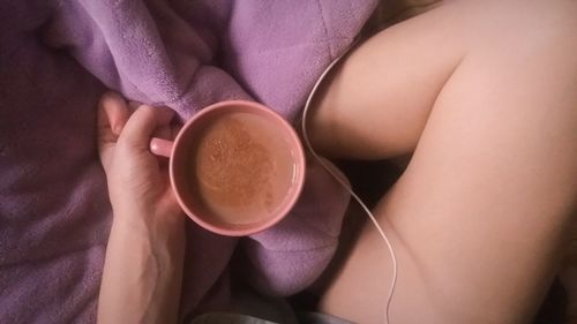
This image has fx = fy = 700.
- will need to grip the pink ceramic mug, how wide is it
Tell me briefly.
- It measures about 3.8 in.
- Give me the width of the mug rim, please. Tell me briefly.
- About 3.7 in, judging by the image.
